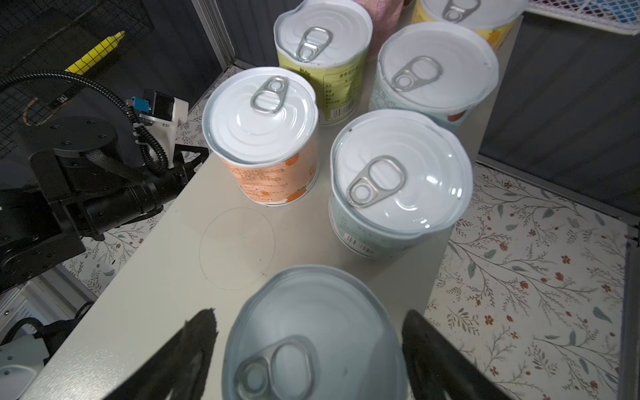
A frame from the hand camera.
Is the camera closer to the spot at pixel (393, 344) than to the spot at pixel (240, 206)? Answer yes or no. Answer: yes
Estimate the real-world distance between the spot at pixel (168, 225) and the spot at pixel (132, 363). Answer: about 9.1 cm
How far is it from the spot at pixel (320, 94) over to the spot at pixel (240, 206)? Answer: about 10.7 cm
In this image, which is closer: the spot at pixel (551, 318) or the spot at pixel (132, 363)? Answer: the spot at pixel (132, 363)
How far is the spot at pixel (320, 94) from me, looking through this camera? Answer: about 17.7 cm
